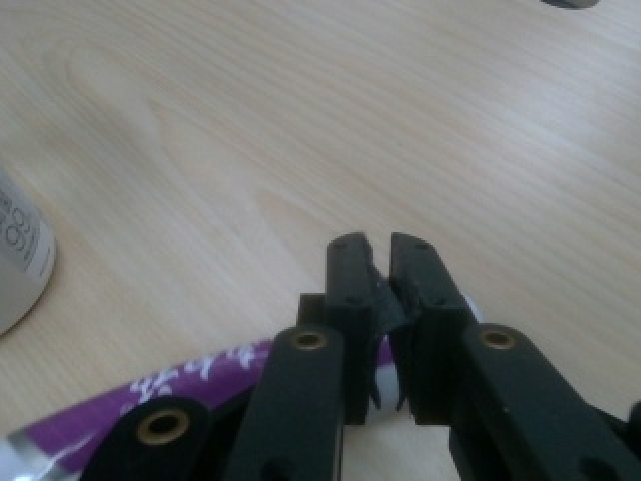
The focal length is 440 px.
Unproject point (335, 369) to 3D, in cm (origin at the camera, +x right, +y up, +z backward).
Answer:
(0.2, -1.9, -6.3)

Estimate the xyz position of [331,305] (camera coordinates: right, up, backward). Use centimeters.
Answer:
(0.2, -1.1, -7.6)

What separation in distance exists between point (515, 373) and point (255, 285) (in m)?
0.125

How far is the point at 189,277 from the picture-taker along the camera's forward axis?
176mm

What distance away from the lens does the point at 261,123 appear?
0.221 metres

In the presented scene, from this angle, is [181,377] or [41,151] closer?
[181,377]

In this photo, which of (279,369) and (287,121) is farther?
(287,121)

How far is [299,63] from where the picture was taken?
247 millimetres

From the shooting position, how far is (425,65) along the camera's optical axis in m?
0.246

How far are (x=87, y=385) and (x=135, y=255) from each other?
52 millimetres

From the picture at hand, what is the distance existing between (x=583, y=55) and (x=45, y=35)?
0.320 metres

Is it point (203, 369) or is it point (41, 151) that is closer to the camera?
point (203, 369)

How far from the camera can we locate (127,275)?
176 mm

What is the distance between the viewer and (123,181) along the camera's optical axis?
7.96 inches

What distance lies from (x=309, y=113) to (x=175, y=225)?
9.0 cm

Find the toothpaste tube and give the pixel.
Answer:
[107,415]

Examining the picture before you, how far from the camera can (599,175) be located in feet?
0.662

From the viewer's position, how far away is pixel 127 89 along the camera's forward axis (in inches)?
9.29
